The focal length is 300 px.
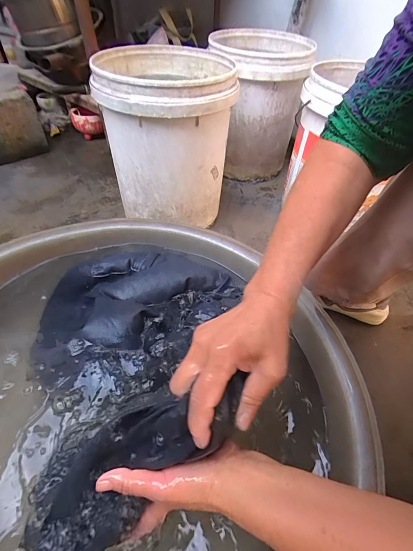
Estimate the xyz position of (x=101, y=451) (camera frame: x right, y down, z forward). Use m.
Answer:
(-0.105, 0.176, 0.297)

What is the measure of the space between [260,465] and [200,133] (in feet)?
1.832

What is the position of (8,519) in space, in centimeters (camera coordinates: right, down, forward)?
(-19.0, 23.4, 28.6)

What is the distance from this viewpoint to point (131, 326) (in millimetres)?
419

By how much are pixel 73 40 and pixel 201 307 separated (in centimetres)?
101.5

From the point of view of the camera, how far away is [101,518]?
28.2 cm

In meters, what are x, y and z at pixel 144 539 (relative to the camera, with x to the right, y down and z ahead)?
(-0.059, 0.254, 0.287)

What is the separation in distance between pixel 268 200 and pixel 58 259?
648 mm

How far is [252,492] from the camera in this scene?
0.238 m

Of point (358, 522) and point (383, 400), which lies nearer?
point (358, 522)

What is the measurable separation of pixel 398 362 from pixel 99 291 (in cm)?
57.5

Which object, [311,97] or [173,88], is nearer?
[173,88]

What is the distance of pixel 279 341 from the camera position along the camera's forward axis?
24.5 cm

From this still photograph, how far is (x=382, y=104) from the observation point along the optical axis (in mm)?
254

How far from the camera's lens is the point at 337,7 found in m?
0.846

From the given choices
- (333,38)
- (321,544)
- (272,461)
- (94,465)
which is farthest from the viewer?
(333,38)

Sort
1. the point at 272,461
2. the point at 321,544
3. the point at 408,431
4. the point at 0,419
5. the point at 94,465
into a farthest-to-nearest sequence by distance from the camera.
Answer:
the point at 408,431, the point at 0,419, the point at 94,465, the point at 272,461, the point at 321,544

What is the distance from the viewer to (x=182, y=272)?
495 mm

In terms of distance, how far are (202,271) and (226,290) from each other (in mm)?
52

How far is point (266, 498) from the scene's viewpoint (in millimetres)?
233

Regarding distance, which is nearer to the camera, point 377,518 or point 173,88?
point 377,518

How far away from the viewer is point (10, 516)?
0.942ft

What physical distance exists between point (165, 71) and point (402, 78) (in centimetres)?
68.6
